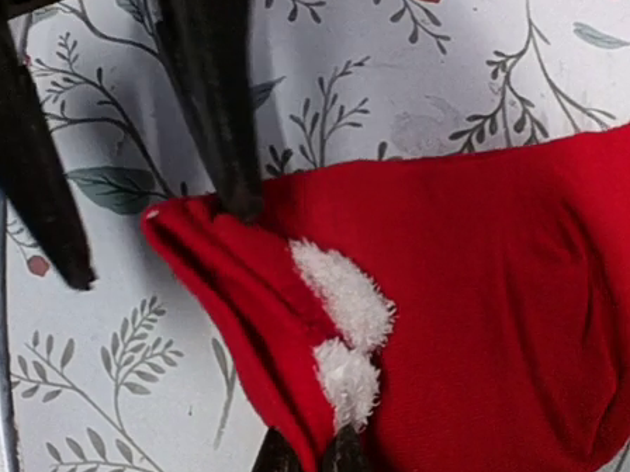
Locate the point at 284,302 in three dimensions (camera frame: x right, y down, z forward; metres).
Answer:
(-0.006, 0.014, 0.100)

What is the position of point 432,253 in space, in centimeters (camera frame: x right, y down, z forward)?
(2.7, 0.4, 11.0)

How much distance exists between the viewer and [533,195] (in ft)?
0.38

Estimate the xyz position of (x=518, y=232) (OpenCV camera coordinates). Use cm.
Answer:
(5.1, 0.0, 11.2)

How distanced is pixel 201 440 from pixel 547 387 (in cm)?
8.2

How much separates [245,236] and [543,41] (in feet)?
0.40

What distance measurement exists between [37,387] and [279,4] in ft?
0.47

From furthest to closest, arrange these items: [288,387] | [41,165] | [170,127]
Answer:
1. [170,127]
2. [288,387]
3. [41,165]

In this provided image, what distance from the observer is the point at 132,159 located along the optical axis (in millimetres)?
134

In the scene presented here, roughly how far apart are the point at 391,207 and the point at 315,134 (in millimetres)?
35

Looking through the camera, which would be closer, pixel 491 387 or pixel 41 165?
pixel 41 165

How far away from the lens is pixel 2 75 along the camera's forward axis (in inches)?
2.48

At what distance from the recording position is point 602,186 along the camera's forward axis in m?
0.12

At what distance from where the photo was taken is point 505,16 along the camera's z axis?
0.488ft

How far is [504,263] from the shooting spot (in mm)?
110

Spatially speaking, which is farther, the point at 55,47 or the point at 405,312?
the point at 55,47

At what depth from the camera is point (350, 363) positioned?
3.71 inches

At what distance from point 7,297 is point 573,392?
153 mm

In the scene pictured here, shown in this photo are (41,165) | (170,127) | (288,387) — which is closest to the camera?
(41,165)

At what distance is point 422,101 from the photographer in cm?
13.7

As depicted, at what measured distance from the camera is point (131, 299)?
12.0cm

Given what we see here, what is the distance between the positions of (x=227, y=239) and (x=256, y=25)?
0.08m

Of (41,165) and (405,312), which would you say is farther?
(405,312)
